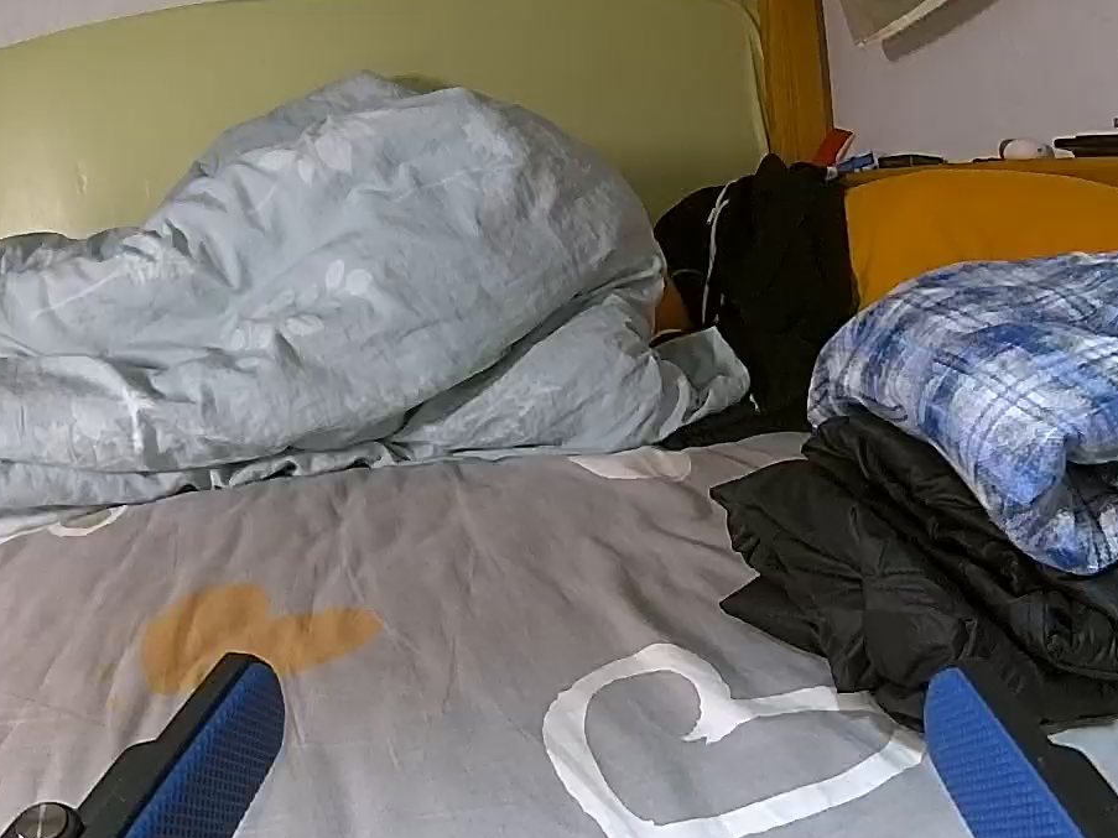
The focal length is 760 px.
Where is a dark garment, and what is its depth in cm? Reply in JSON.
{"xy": [757, 253], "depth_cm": 83.1}
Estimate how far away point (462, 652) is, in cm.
32.7
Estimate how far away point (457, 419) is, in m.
0.604
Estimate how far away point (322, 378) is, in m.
0.546
